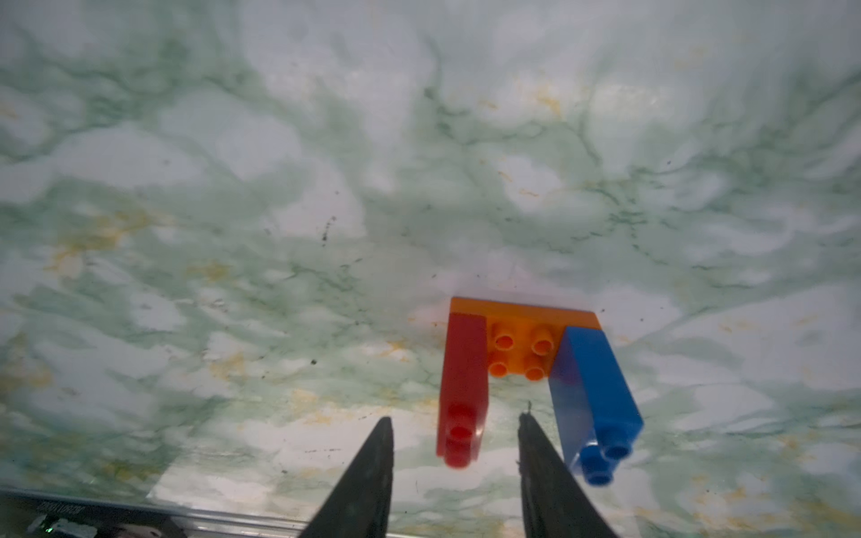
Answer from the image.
Operator: which way sideways does the blue plastic brick seen at (593, 386) need to go in the picture to line up with the gripper?
Robot: left
Operator: Please determine whether the flat orange studded plate seen at (521, 312) is within 10 cm of the gripper's fingertips in straight-line distance. (Y/N)
Robot: Y.
Operator: Horizontal direction for moving the blue plastic brick seen at (593, 386) to the upright red plastic brick seen at (463, 373)? (left/right)
Robot: left
Operator: what vertical direction in the picture gets the gripper closer to the upright red plastic brick seen at (463, 373), down or up?
Robot: up
